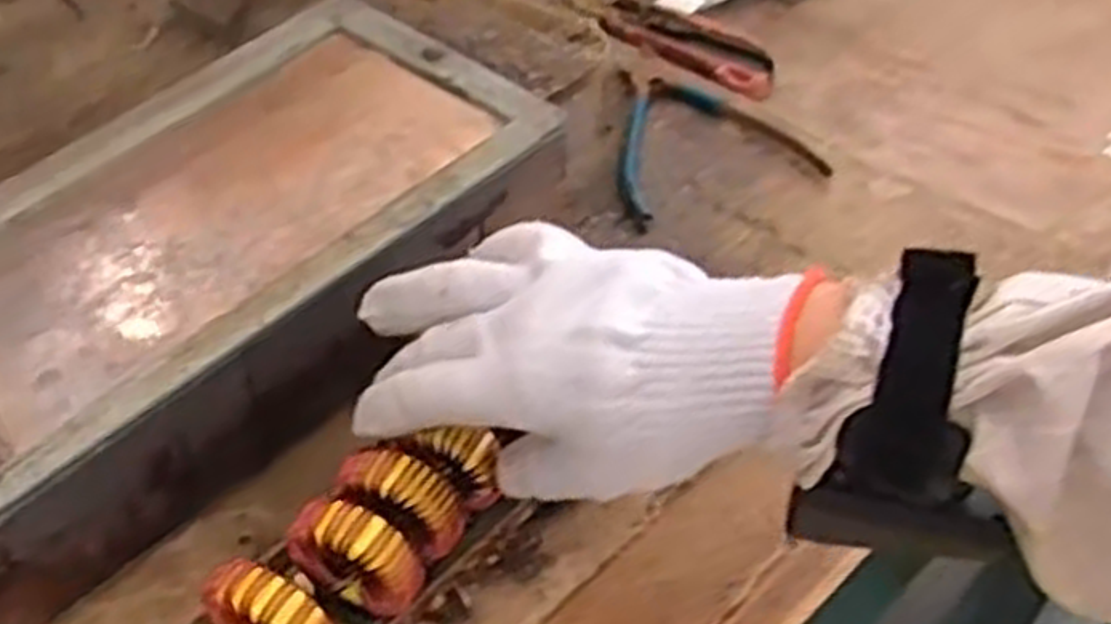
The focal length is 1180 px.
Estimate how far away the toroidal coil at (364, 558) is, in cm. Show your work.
Opposite edges: (294, 520), (422, 592)
Real size ≈ 5.6 cm
Size in the image = √((422 - 294)² + (592 - 520)²) = 147 px
Distance from the camera = focal length · real size / size in the image = 1180 · 5.6 / 147 = 45.0 cm
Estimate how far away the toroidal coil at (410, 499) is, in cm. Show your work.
Opposite edges: (350, 456), (460, 542)
Real size ≈ 5.5 cm
Size in the image = √((460 - 350)² + (542 - 456)²) = 140 px
Distance from the camera = focal length · real size / size in the image = 1180 · 5.5 / 140 = 46.4 cm
